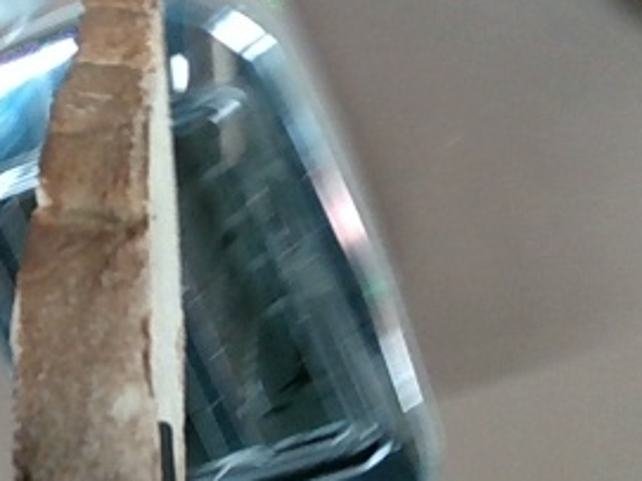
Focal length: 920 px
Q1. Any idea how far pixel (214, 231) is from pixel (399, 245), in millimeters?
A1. 212mm

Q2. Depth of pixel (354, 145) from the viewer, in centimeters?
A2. 52.4cm

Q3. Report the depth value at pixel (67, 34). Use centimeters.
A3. 31.8cm

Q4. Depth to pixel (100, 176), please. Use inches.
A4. 5.0in

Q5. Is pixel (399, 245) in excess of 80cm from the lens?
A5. no

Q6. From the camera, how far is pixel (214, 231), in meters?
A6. 0.353m

